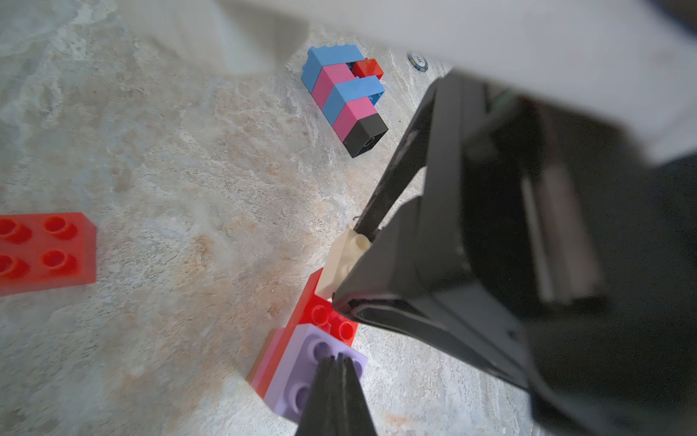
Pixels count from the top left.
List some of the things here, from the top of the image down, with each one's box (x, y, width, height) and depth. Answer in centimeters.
toy brick stack: [302, 45, 86, 112]; 22.4 cm
red toy brick: [351, 58, 33, 22]; 24.7 cm
red toy brick: [312, 63, 43, 46]; 21.8 cm
red toy brick: [333, 97, 45, 45]; 21.7 cm
toy brick stack: [247, 230, 124, 193]; 10.3 cm
purple toy brick: [264, 324, 104, 99]; 9.4 cm

